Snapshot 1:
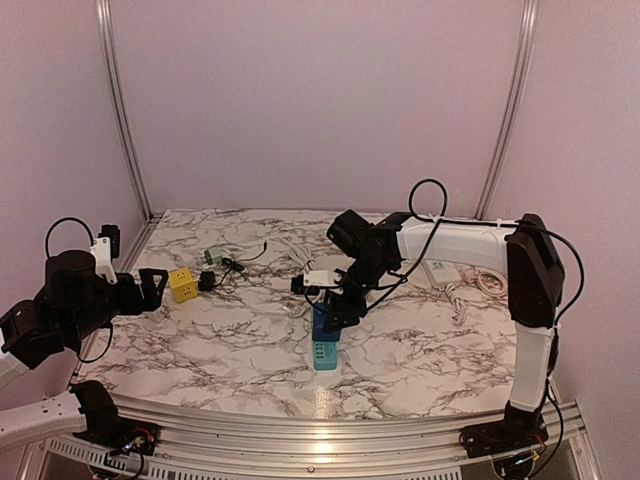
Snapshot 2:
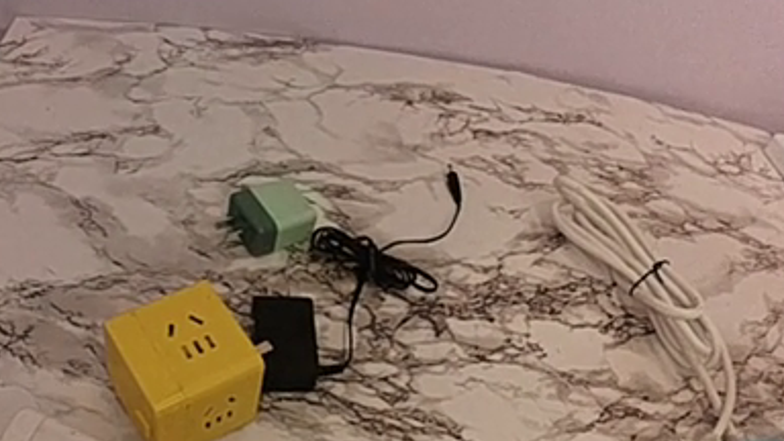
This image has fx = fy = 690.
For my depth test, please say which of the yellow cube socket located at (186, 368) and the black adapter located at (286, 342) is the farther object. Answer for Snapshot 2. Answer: Given the yellow cube socket located at (186, 368) and the black adapter located at (286, 342), the farther one from the lens is the black adapter.
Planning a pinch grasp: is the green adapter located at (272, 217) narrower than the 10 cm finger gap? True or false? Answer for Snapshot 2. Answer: true
